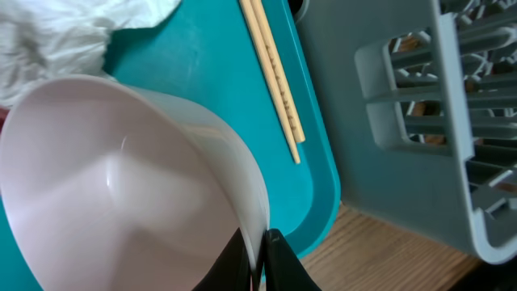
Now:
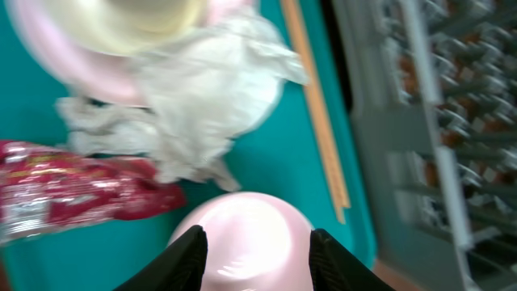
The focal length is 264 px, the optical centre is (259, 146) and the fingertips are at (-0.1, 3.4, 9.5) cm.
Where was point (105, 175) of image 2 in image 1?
out of view
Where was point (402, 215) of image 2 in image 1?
[376, 136]
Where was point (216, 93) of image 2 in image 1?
out of view
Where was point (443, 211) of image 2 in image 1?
[440, 113]
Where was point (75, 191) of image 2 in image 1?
out of view
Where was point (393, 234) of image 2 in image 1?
[363, 166]
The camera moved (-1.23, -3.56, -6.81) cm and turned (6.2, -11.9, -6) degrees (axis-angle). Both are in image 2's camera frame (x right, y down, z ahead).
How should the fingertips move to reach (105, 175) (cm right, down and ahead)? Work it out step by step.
Match in image 1: out of view, so can't triangulate
Depth by eye ≈ 19.7 cm
Right of the camera = (x − centre x) × depth ÷ focal length = (105 − 259) × 19.7 ÷ 264 = -11.5 cm
Down from the camera = (y − centre y) × depth ÷ focal length = (175 − 146) × 19.7 ÷ 264 = 2.2 cm
From the fingertips = (right, down, depth) − fingertips = (-11.5, 2.2, 19.7) − (-0.1, 3.4, 9.5) = (-11.4, -1.2, 10.2) cm
Between the fingers? no
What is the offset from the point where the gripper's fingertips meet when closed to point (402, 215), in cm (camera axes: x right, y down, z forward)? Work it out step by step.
Match in image 1: (376, 136)
Lens distortion: small
With the camera's turn undone = (376, 136) rotated by (-6.2, 11.9, 6) degrees = (449, 182)
Disparity in x = 449 − 402 = 47 px
Pixels from centre = 449 − 259 = 190 px
Depth = (focal length × move right − pixels from centre × move ahead) ÷ disparity = (264 × (-1.23) − 190 × (-6.81)) ÷ 47 = (-324.72 − (-1293.9)) ÷ 47 = 969.18 ÷ 47 = 20.6 cm
Right of the camera ≈ 11.4 cm
Down from the camera ≈ 5.4 cm
From the fingertips = (right, down, depth) − fingertips = (11.4, 5.4, 20.6) − (-0.1, 3.4, 9.5) = (11.5, 2.0, 11.1) cm
Between the fingers? no
